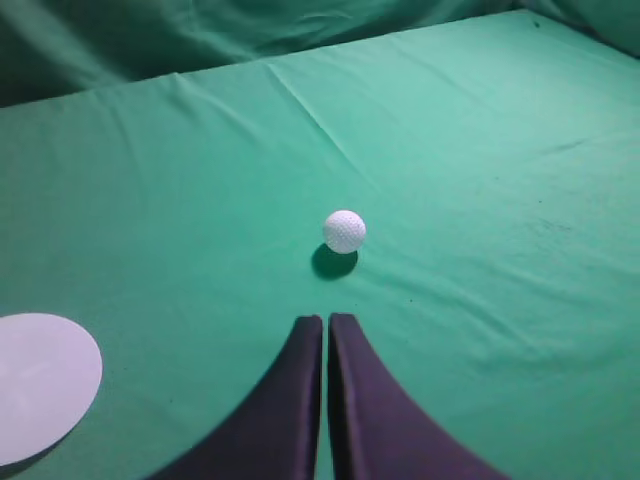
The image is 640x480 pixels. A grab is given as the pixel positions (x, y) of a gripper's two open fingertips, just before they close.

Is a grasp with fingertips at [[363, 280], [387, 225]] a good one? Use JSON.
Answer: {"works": false, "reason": "misses"}

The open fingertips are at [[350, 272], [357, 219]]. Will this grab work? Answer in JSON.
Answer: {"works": true}

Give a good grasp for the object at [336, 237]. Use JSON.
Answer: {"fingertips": [[311, 240], [373, 246]]}

